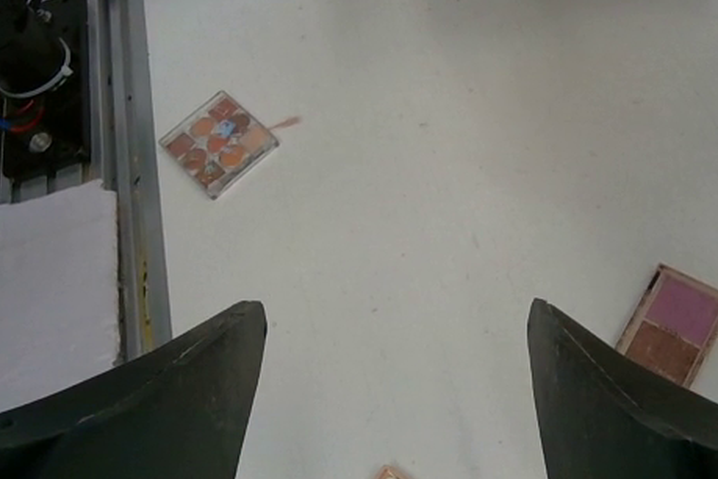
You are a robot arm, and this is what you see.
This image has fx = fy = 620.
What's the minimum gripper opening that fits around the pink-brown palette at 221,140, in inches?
2.5 in
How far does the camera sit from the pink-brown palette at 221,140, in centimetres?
46.4 cm
